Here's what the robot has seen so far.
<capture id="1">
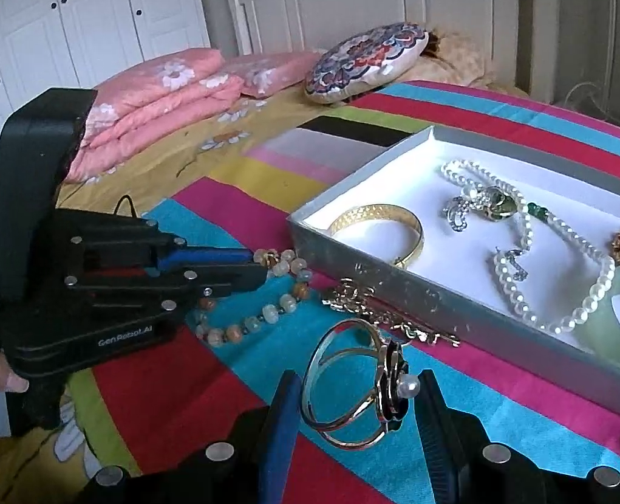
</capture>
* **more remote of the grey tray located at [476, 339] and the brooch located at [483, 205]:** brooch
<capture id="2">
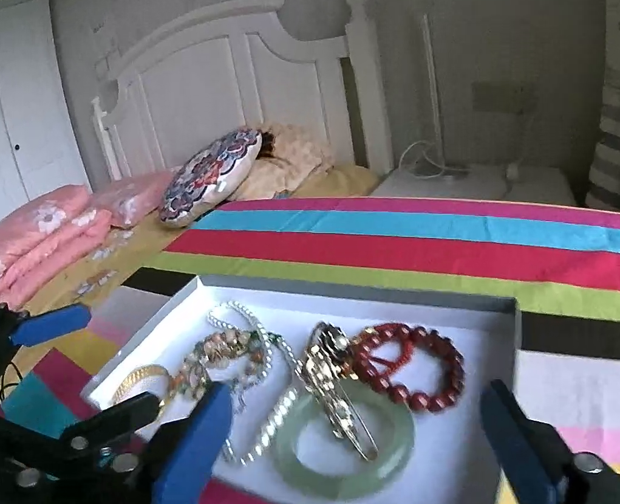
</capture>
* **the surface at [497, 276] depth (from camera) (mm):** 305
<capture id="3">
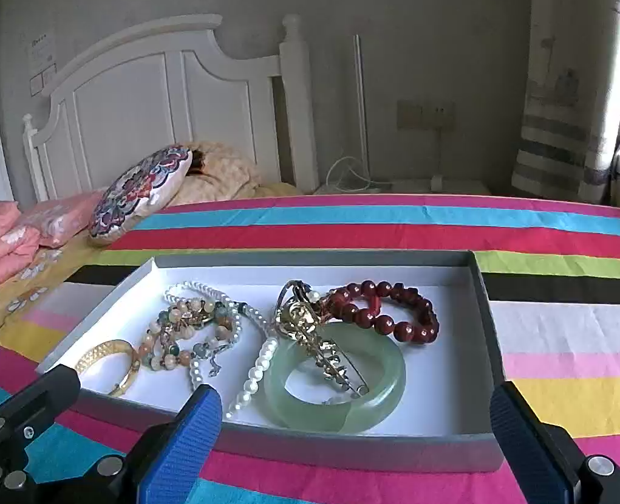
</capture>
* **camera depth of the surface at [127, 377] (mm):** 223
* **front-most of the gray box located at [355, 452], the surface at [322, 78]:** gray box located at [355, 452]
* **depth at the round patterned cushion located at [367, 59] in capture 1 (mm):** 833
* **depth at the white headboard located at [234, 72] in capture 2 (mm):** 1234
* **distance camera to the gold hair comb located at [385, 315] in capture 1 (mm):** 177
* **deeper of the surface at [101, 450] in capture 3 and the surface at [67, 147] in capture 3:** surface at [67, 147] in capture 3
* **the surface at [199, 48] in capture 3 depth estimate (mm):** 1113
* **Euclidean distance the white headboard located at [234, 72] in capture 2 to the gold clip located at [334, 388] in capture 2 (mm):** 1297
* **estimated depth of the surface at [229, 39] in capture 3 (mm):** 1102
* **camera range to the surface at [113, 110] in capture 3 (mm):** 1301
